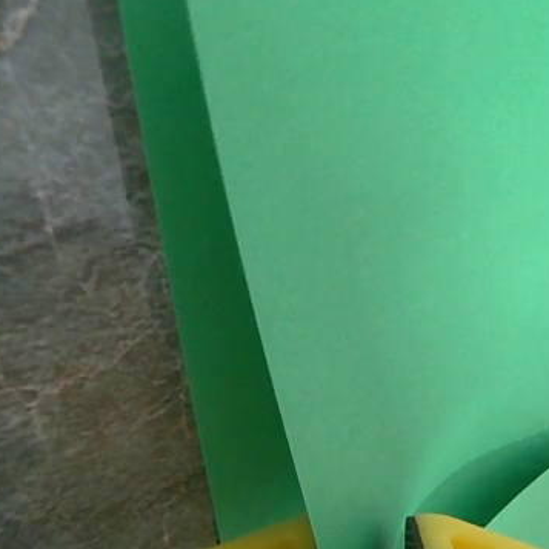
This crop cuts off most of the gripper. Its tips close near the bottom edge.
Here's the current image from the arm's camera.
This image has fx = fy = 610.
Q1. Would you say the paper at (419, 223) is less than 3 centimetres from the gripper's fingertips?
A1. No

